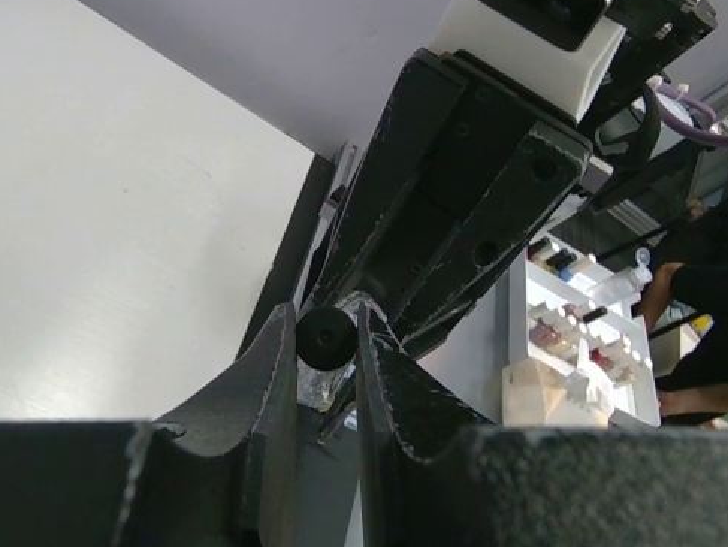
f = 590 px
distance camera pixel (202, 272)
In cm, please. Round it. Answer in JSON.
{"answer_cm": 63}
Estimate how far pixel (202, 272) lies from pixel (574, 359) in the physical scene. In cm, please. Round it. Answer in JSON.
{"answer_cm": 52}
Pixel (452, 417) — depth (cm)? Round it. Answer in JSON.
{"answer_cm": 8}
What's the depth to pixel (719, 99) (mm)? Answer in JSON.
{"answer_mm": 680}
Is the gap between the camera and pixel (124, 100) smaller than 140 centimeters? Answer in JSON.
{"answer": true}
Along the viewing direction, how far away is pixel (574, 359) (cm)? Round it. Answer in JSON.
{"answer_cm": 83}
